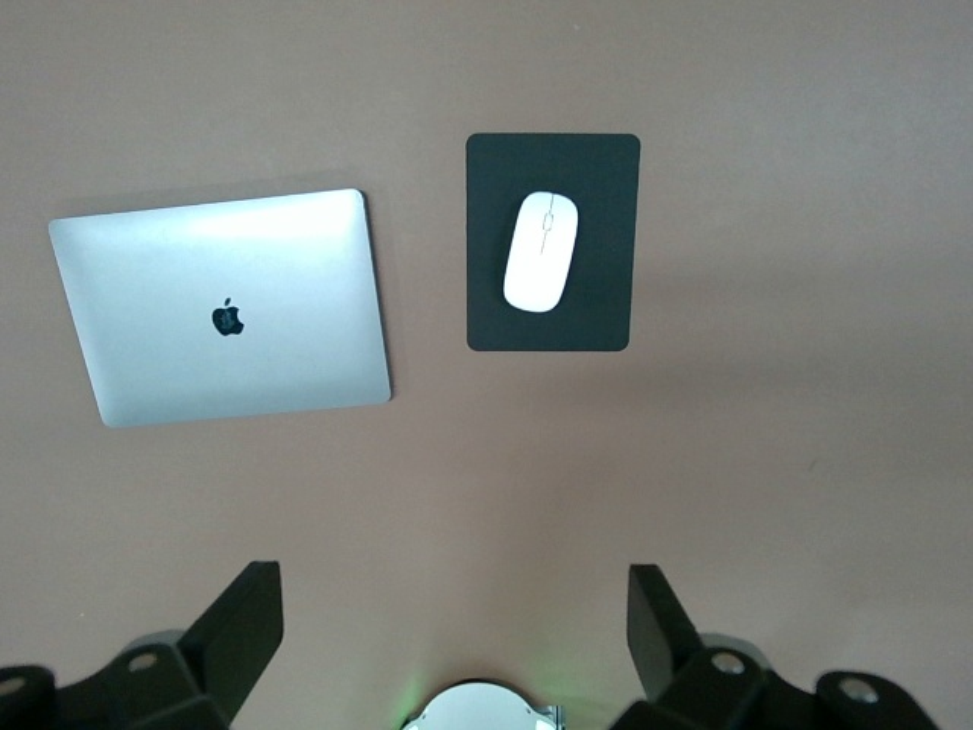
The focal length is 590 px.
To pan the camera from the shut silver laptop toward the white mouse, which way should it not turn, right or left?
Answer: left
If the robot grabbed the shut silver laptop when it meant to grab the white mouse, did it err to the right or left?
Answer: left
